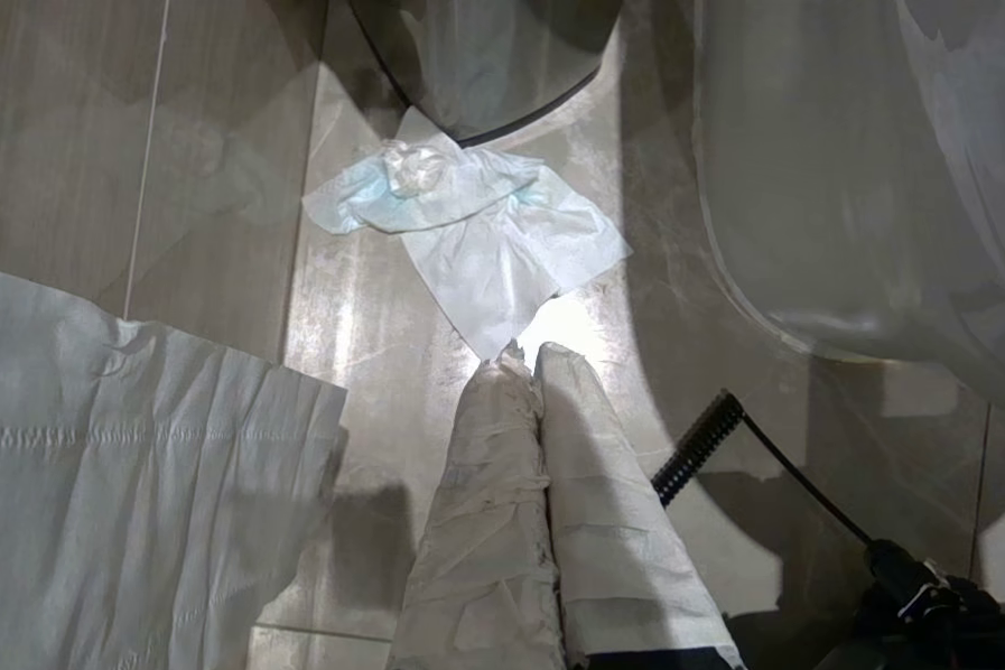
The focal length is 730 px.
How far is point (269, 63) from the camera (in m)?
0.518
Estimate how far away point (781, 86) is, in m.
0.495
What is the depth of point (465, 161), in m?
0.619
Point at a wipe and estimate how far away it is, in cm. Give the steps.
Pixel: (506, 236)
Opposite edges: (424, 279), (522, 157)
Span in the image = sqrt((522 - 424)^2 + (279 - 157)^2) = 156 px
Actual span ≈ 13.5 cm
Depth = focal length * actual span / span in the image = 730 * 13.5 / 156 = 63.2 cm
